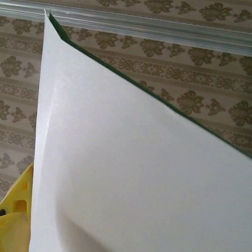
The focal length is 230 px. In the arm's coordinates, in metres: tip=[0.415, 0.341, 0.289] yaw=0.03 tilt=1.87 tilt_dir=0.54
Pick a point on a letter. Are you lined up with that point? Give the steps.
Letter: at (147, 170)
Spot straight below the gripper: (131, 232)
Error right in the image ≈ 0.017 m
Error up in the image ≈ -0.019 m, after correcting for the viewing angle (in raw pixels, the point is above the landing spot)
Image right, in the arm's axes = (cos(yaw), sin(yaw)) = (cos(0.03), sin(0.03)) = (1.000, 0.030)
Image up, in the arm's axes = (-sin(yaw), cos(yaw)) = (-0.030, 1.000)
Move = error right × image right + error up × image up = 0.017 × (1.000, 0.030) + (-0.019) × (-0.030, 1.000) = (0.018, -0.018) m
Goal = tip + move = (0.415, 0.341) + (0.018, -0.018) = (0.433, 0.323) m
Length of the move = √(0.018² + (-0.018)²) = 0.025 m
Lined up (within 0.02 m)? 0.025 ≥ 0.02, so no
